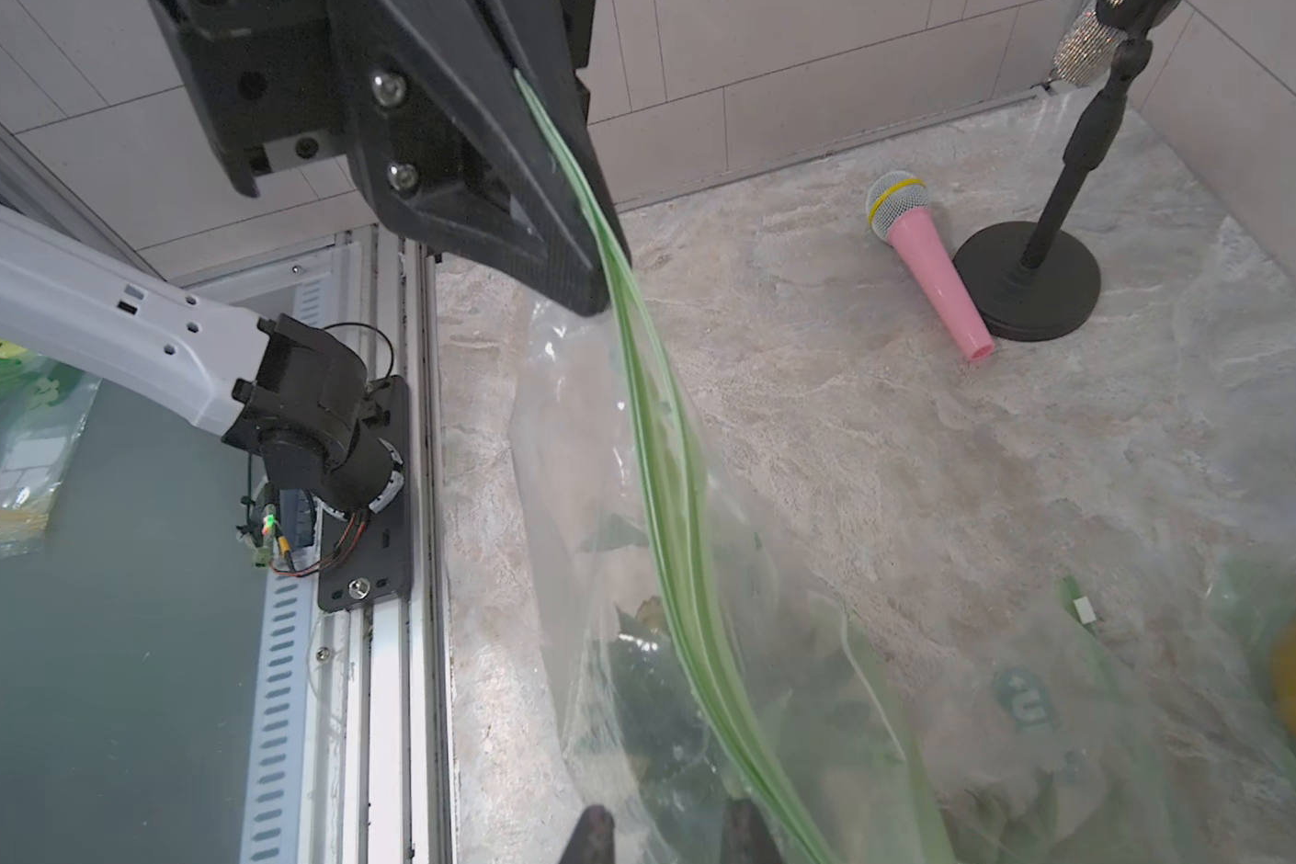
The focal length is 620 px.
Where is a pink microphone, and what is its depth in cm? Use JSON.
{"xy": [903, 227], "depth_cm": 53.1}
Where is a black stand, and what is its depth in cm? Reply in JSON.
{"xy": [1032, 277], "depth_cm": 51.5}
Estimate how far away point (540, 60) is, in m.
0.135
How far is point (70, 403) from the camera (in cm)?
63.1
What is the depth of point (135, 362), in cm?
36.0
